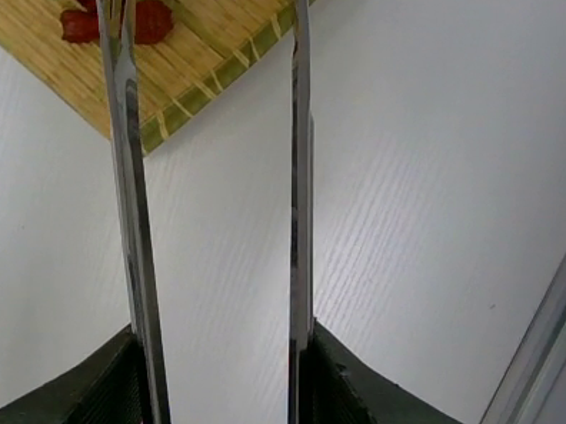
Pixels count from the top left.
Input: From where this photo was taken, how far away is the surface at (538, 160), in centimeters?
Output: 34.9
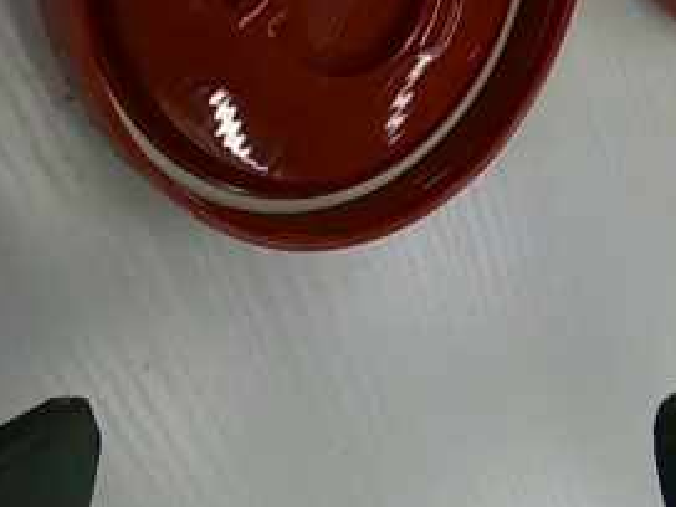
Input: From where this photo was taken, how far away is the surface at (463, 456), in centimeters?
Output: 25.1
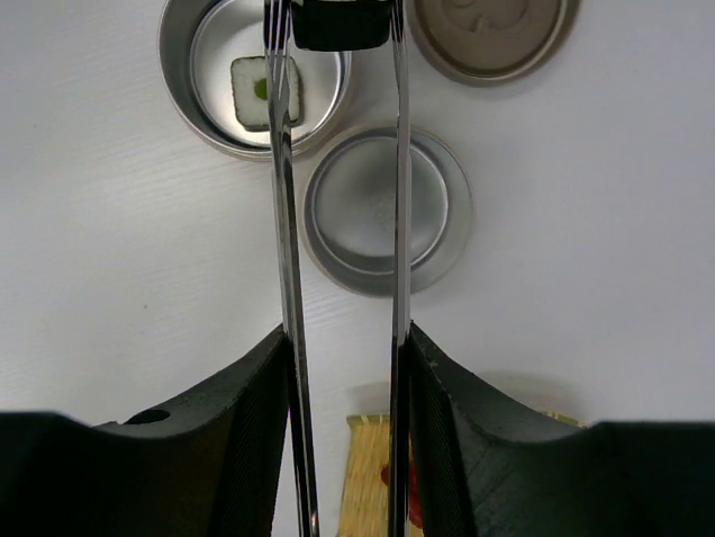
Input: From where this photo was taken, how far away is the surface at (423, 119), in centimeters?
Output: 31.6
